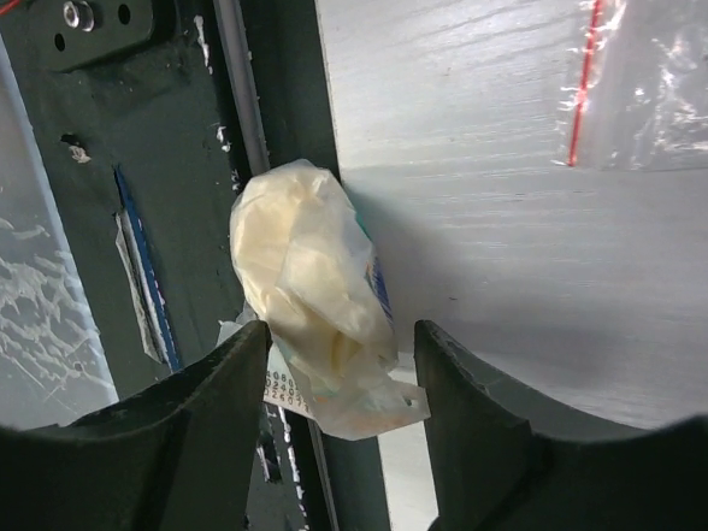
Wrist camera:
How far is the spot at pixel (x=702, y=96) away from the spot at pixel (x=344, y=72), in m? around 0.088 m
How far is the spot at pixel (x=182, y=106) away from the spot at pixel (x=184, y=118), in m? around 0.004 m
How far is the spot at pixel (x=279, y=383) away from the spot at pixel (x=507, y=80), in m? around 0.107 m
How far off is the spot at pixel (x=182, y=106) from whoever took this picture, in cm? around 16.8 cm
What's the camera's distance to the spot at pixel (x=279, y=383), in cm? around 14.6 cm
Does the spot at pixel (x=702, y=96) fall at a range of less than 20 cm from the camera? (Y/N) Y
